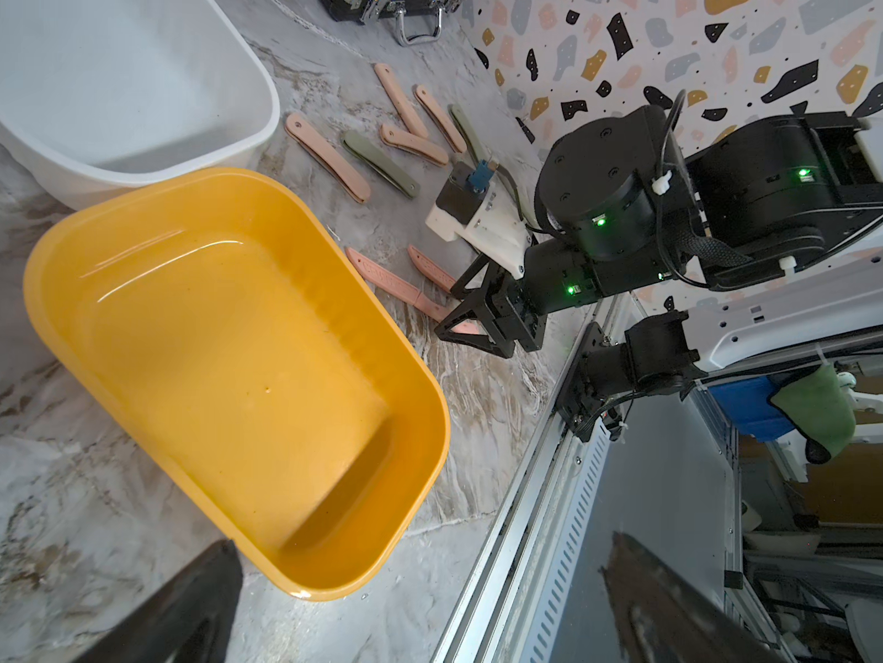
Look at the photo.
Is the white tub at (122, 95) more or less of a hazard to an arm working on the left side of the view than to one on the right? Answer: More
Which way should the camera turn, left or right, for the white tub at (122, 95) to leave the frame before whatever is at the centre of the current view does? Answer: Right
